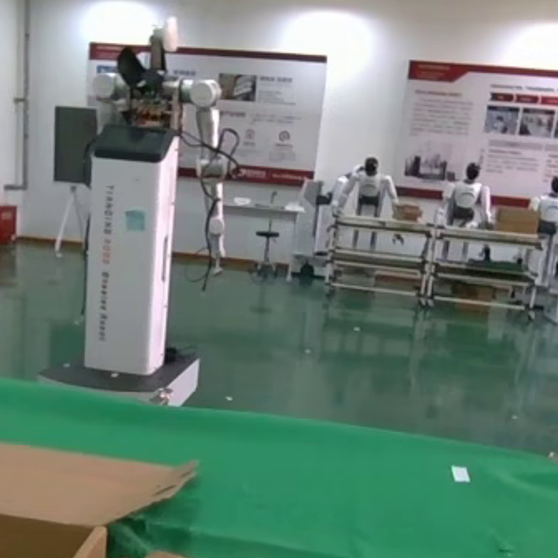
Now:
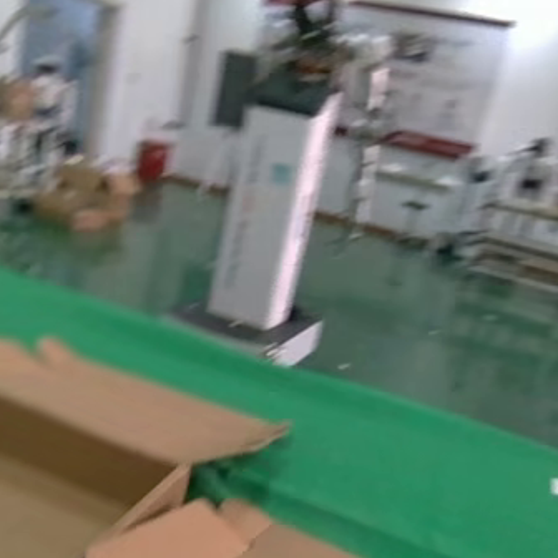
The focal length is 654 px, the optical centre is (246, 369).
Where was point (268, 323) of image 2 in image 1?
[148, 367]
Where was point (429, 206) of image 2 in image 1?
[281, 233]
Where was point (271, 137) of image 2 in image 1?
[120, 186]
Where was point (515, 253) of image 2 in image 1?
[367, 265]
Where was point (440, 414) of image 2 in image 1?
[337, 426]
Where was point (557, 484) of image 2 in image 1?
[455, 471]
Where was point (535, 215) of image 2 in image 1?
[379, 228]
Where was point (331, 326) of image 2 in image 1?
[208, 361]
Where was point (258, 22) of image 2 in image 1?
[85, 77]
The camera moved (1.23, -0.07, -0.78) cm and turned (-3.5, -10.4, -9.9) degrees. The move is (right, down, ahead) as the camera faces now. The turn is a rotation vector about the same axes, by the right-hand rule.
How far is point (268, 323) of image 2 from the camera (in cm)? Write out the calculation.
In image 1: (148, 367)
Lens distortion: small
With the camera's turn undone = (148, 367) rotated by (3.5, 10.4, 9.9) degrees = (272, 321)
Shift in x = 272 − 268 = 4 px, too small to triangulate
Depth by eye ≈ 267.6 cm
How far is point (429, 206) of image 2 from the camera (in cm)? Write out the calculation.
In image 1: (281, 233)
Lens distortion: small
With the camera's turn undone = (281, 233) rotated by (3.5, 10.4, 9.9) degrees = (431, 205)
Shift in x = 431 − 429 = 2 px, too small to triangulate
Depth by eye ≈ 627.6 cm
